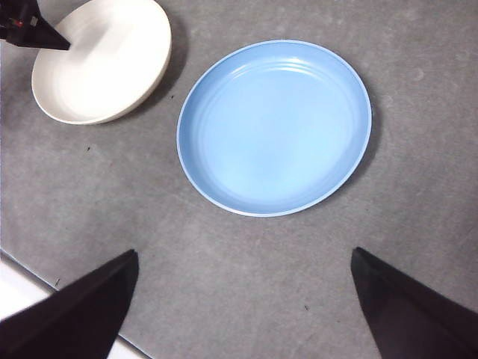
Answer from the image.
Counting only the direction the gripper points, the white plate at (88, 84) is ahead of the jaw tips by 13.9 inches.
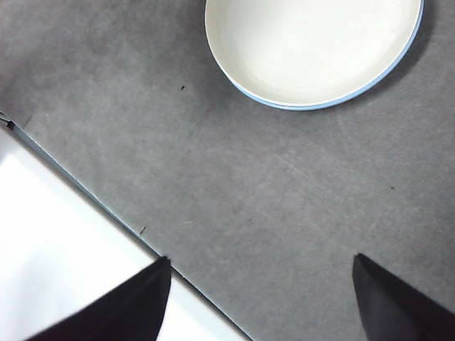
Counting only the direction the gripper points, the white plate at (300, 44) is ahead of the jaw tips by 11.3 inches.
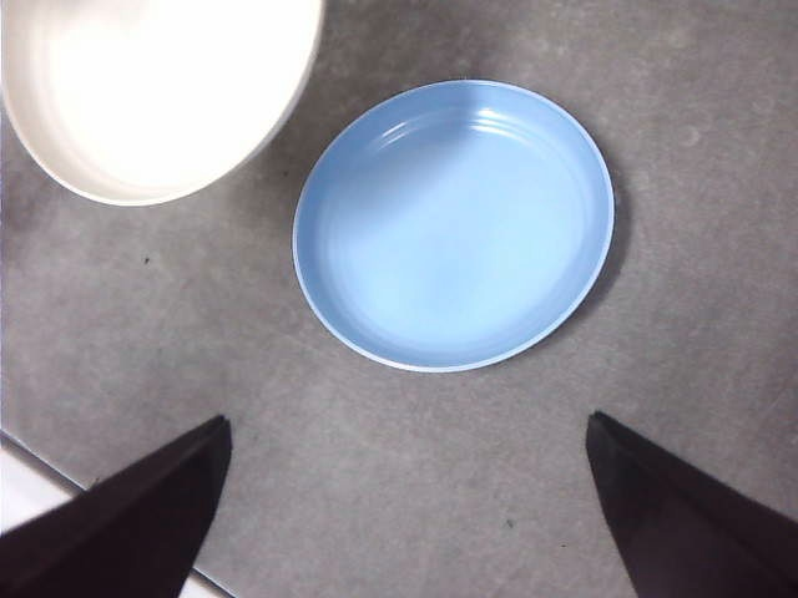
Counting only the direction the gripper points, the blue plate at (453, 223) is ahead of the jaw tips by 10.0 inches.
